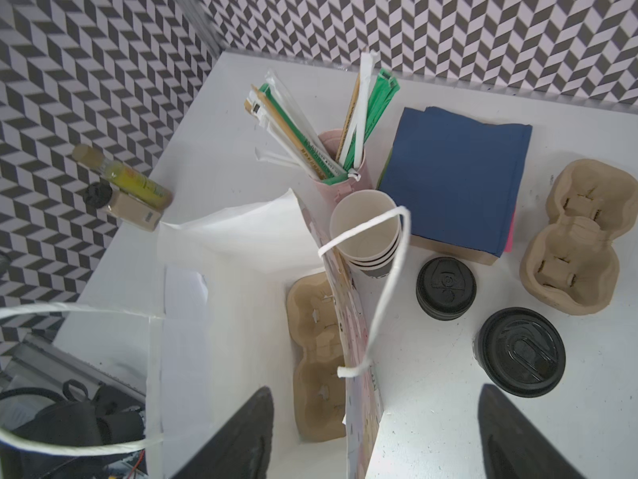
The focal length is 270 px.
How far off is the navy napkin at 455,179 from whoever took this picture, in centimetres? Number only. 40.6
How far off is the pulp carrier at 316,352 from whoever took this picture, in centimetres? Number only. 39.7
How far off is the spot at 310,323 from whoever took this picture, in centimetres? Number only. 41.4
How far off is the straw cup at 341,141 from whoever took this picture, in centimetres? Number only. 40.3
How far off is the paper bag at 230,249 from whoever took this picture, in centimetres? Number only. 28.7
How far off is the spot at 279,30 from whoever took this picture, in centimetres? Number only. 60.8
